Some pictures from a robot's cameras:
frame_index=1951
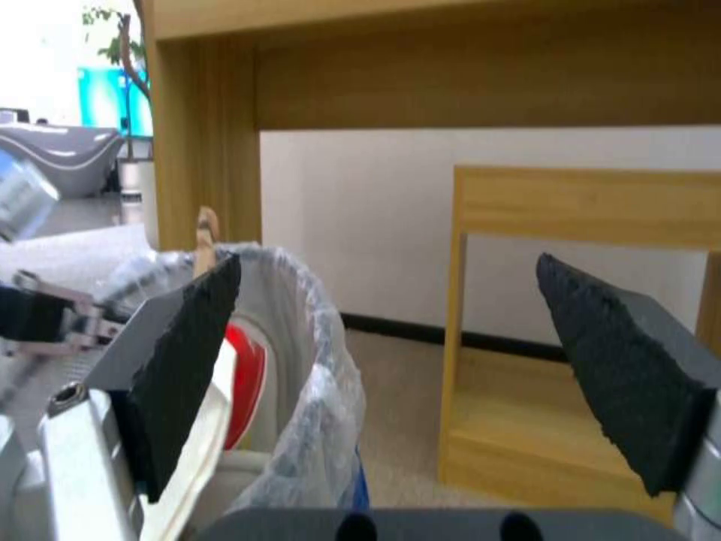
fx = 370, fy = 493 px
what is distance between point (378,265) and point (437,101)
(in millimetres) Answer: 544 mm
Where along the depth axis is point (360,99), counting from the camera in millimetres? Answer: 1088 mm
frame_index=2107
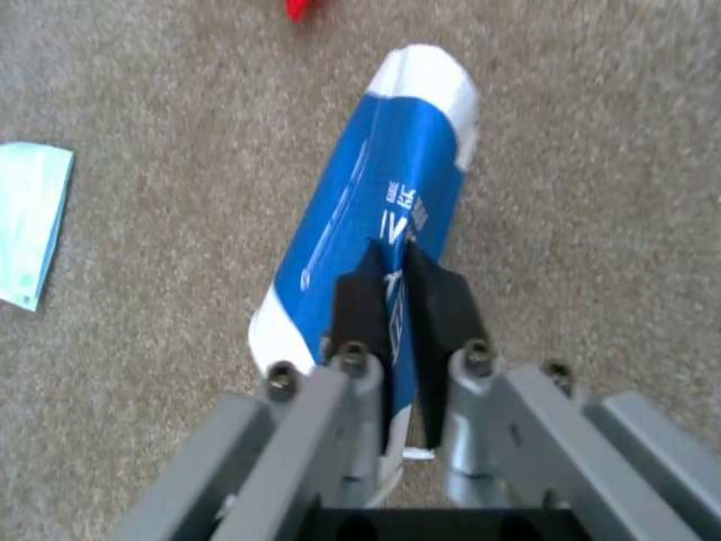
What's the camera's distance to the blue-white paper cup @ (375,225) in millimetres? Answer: 135 mm
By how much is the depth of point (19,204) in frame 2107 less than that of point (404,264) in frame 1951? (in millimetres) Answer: 1104 mm
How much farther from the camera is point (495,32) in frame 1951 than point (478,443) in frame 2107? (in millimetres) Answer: 842 mm
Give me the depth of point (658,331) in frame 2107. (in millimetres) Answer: 154 mm
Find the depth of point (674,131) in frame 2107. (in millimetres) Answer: 157 mm
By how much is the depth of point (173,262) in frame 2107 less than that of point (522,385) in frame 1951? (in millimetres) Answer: 657 mm
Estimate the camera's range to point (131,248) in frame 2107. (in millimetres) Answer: 257 mm
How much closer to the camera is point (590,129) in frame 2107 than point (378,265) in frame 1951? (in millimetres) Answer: 1251 mm
